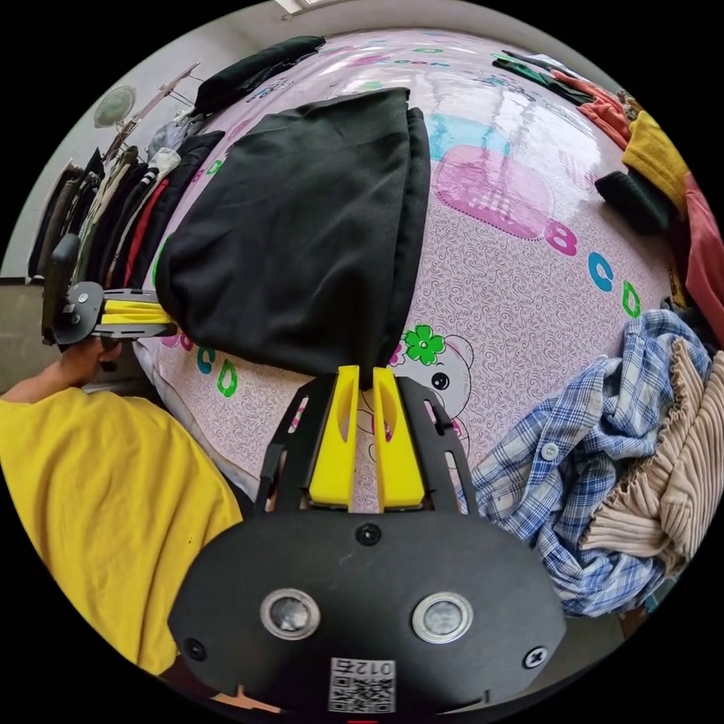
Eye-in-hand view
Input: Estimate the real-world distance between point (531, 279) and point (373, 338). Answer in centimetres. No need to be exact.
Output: Around 14 cm.
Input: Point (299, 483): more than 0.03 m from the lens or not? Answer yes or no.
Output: Yes.
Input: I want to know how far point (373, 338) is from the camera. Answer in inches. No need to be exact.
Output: Around 6 in.
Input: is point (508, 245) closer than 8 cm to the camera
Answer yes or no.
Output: No.
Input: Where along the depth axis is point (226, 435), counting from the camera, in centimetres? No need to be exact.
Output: Around 20 cm.
